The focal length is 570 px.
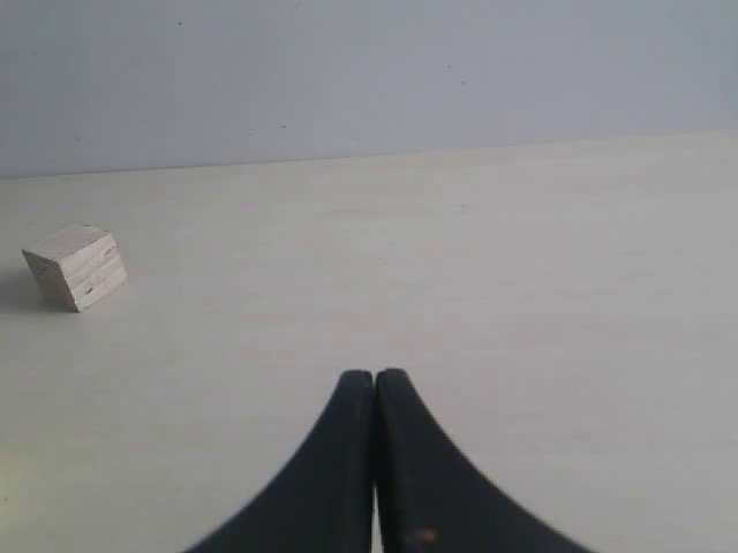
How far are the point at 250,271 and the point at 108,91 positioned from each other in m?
0.325

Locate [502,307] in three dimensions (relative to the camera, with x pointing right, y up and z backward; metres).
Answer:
(0.102, -0.040, -0.432)

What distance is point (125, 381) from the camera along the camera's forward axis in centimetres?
39.0

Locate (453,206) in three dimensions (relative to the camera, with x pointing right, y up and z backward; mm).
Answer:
(87, 48, -569)

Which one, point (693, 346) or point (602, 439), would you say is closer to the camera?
point (602, 439)

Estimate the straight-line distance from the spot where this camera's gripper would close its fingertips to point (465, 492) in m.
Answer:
0.048

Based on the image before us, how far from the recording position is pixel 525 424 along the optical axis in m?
0.339

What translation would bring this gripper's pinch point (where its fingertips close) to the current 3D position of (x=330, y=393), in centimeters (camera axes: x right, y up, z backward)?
(-2.5, -5.6, -24.9)

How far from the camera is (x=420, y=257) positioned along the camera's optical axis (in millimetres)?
495

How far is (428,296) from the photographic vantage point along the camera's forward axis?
448 mm

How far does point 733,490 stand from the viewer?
0.295 meters

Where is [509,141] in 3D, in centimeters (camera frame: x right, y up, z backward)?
(17.0, 13.6, -68.4)

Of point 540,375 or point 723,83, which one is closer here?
point 540,375

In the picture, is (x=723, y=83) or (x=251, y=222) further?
(x=723, y=83)

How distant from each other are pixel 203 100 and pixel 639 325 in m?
0.515

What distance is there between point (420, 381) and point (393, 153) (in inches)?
15.00

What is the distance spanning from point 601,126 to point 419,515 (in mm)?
684

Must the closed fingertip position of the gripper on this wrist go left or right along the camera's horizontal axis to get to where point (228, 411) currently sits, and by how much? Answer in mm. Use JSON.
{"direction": "left", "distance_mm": 89}

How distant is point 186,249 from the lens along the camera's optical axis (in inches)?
20.79

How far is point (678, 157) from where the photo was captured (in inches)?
24.87

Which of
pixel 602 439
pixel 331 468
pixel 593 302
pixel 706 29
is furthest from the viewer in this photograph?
pixel 706 29

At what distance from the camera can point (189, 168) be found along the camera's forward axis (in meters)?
0.689

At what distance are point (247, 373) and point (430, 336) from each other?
0.131m

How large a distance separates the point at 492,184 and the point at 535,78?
13.8 centimetres

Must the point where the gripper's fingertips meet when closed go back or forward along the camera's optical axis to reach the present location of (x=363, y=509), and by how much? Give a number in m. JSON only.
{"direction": "back", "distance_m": 0.047}

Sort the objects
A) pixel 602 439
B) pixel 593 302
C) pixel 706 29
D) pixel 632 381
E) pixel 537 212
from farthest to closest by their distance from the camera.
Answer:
1. pixel 706 29
2. pixel 537 212
3. pixel 593 302
4. pixel 632 381
5. pixel 602 439

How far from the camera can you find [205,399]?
372 mm
